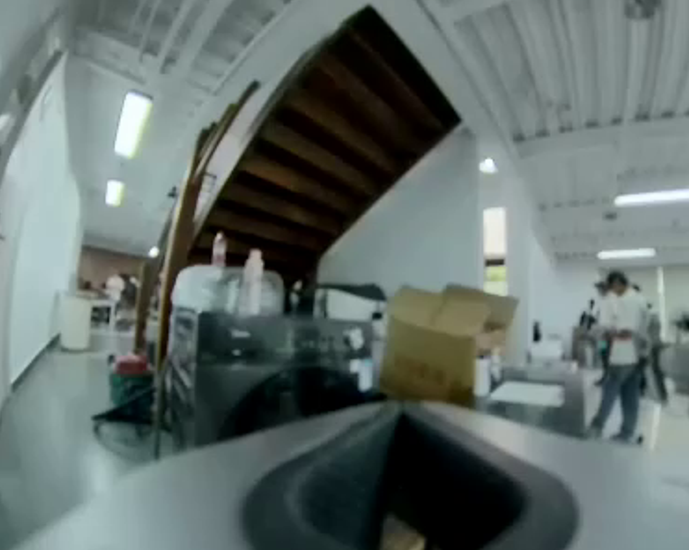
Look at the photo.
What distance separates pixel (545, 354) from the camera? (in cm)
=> 216.2 cm
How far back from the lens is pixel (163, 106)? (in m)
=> 2.019 m
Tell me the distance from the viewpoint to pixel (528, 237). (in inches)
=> 89.9 in
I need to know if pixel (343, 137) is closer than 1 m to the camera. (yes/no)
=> no
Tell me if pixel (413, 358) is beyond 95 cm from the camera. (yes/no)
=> yes
